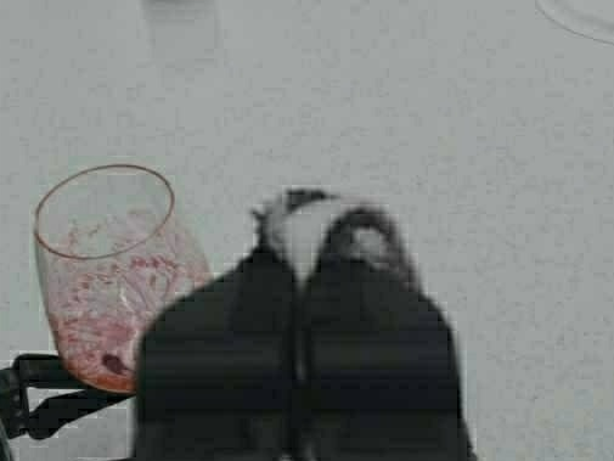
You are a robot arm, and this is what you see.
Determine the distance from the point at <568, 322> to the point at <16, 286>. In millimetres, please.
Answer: 398 mm
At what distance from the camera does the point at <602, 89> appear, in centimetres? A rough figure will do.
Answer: 70 cm
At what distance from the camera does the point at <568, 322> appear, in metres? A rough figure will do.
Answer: 0.52 m
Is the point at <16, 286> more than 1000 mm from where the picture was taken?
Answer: No
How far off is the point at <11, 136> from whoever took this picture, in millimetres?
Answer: 728 mm
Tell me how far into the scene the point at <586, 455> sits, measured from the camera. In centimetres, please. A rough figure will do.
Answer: 45 cm
